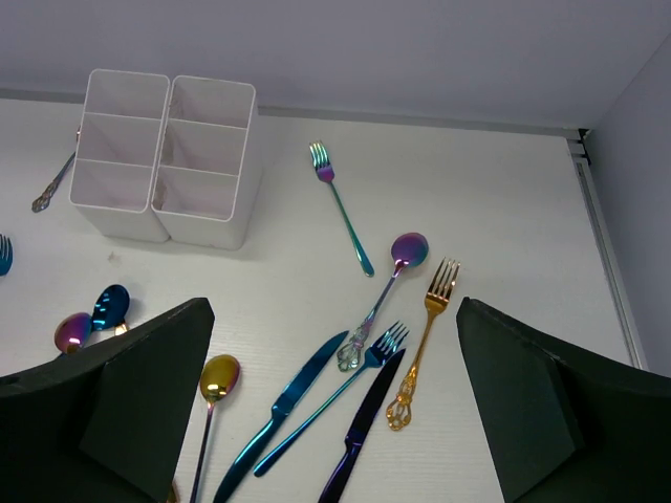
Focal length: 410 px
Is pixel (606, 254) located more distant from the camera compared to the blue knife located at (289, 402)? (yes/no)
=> yes
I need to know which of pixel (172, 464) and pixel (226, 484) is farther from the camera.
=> pixel (226, 484)
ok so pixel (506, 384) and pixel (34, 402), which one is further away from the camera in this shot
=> pixel (506, 384)
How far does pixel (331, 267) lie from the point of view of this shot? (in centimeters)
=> 50.7 centimetres
